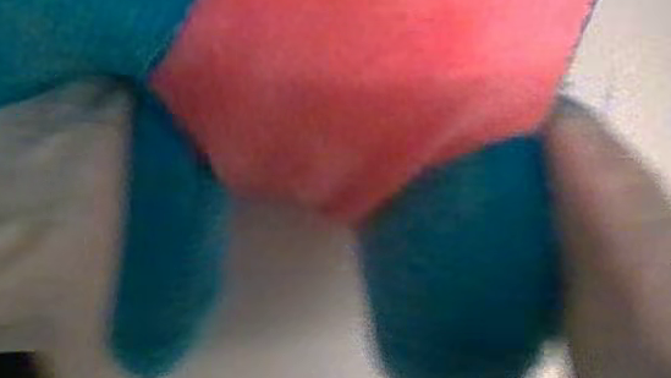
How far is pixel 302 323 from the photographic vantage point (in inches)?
5.93

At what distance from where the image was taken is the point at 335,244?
0.504 feet

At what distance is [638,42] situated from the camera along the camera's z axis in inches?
6.77

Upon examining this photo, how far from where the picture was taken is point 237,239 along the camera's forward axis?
5.89 inches

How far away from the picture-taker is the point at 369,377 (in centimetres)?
15.2

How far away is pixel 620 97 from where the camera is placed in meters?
0.170

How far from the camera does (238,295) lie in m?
0.149

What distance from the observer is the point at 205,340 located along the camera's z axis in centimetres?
14.6
